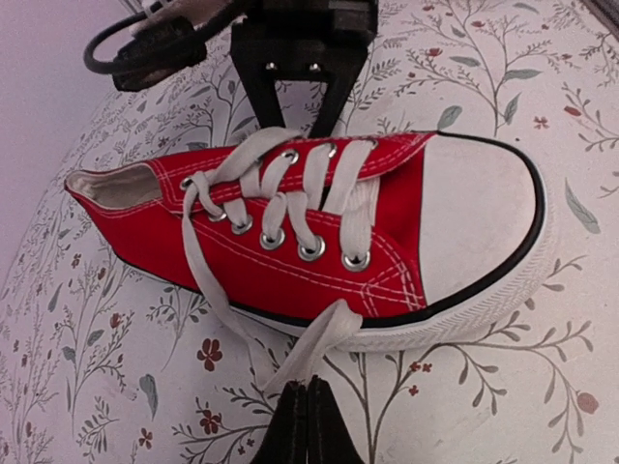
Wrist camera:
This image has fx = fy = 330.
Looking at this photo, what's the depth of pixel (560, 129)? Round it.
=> 0.14 meters.
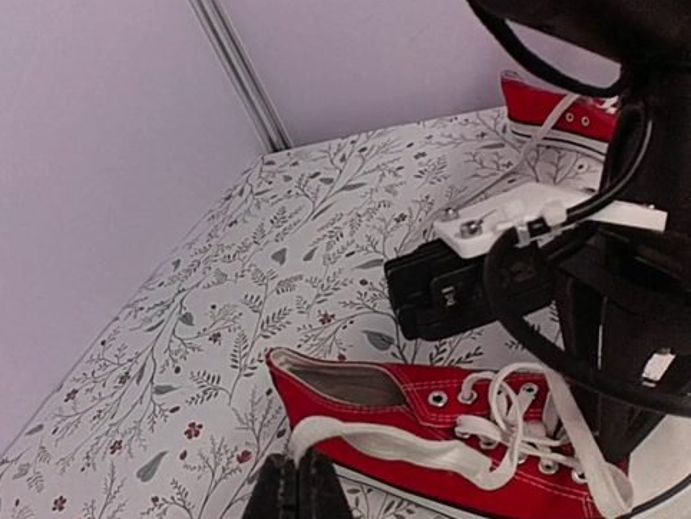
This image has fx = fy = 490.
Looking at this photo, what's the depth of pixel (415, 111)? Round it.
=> 0.71 meters.
